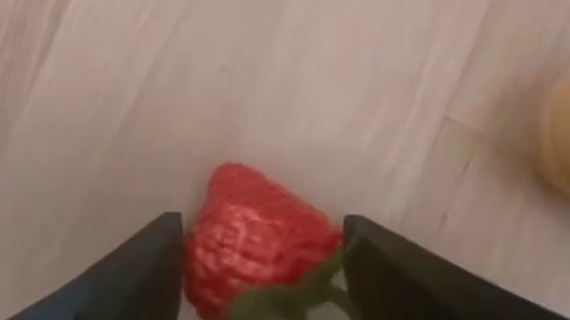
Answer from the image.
**Range to the spot at pixel <32, 60>?**
4.2 inches

**Which is the far one, the spot at pixel <439, 122> or the spot at pixel <12, 214>?**
the spot at pixel <439, 122>

**From this vantage point, how far off is the red strawberry located at <255, 247>?**
3.7 inches

**Compute the depth of the spot at pixel <339, 319> in camera coordinates.**
4.5 inches

**Camera distance of the spot at pixel <266, 69>?**
4.6 inches

